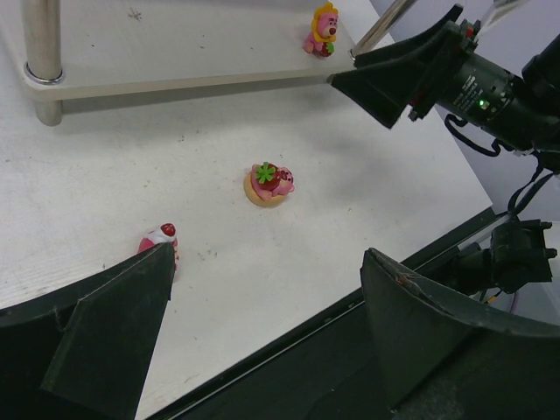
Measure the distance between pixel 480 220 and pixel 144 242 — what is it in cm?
66.6

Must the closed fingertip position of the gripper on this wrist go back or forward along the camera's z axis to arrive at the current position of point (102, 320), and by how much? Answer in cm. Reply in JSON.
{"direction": "back", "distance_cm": 5.9}

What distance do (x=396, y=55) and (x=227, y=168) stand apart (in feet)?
0.794

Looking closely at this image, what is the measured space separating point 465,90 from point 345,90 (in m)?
0.114

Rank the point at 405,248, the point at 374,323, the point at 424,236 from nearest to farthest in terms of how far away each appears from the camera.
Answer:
the point at 374,323 < the point at 405,248 < the point at 424,236

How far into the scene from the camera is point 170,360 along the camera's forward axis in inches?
12.78

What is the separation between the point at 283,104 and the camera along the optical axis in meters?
0.540

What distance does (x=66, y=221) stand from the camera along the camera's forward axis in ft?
1.069

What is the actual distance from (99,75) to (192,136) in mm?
128

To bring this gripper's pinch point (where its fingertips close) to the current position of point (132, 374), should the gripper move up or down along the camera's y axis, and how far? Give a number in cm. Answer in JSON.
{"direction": "down", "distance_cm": 3.4}

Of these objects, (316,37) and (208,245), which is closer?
(208,245)

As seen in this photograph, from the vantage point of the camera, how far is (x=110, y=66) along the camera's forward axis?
33.9cm

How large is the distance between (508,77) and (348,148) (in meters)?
0.278

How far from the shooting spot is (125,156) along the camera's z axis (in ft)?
1.247

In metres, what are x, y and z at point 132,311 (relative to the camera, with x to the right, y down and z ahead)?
(-0.046, 0.031, 0.108)

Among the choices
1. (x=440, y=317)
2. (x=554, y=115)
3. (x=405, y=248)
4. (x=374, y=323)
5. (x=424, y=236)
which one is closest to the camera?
(x=440, y=317)

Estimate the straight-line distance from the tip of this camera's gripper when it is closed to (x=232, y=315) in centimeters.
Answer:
24.4

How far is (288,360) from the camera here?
38.3 cm

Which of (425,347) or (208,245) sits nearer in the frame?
(425,347)

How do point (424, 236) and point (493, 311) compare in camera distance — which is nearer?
point (493, 311)

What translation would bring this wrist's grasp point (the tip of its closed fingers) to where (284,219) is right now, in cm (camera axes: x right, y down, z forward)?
(1.4, -1.0, 30.6)

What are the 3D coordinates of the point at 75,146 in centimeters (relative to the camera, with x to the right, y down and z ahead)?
(-21.2, -7.1, 35.7)

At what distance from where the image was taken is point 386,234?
54.2cm

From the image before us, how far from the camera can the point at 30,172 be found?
326 millimetres

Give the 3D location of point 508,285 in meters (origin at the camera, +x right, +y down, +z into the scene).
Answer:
(0.325, 0.101, 0.480)

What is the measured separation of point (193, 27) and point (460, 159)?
0.621m

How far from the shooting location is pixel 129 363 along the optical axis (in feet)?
0.350
